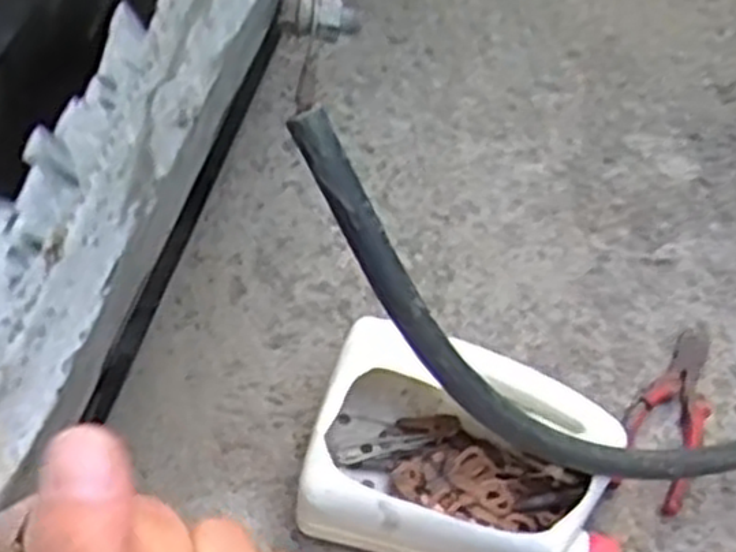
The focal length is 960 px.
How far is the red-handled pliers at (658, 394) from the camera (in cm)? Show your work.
Opposite edges: (704, 328), (668, 515)
True size across the line of sight: about 15.3 cm
Size in pixels = sqrt((704 - 668)^2 + (515 - 328)^2) = 190 px
Depth = focal length * true size / size in pixels = 960 * 15.3 / 190 = 77.3 cm
